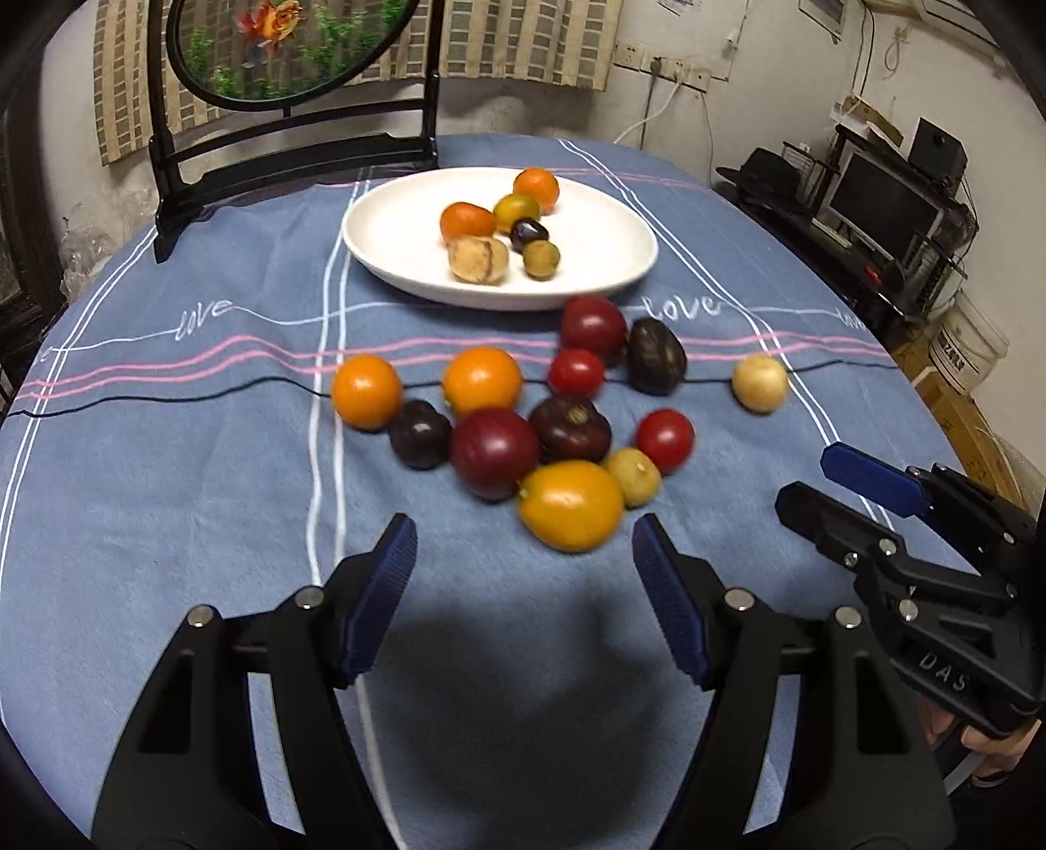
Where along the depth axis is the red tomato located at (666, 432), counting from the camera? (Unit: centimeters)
18.3 centimeters
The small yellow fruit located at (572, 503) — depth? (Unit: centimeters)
14.7 centimeters
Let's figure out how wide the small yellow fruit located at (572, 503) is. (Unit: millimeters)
42 millimeters
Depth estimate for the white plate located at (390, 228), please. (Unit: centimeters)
30.5 centimeters
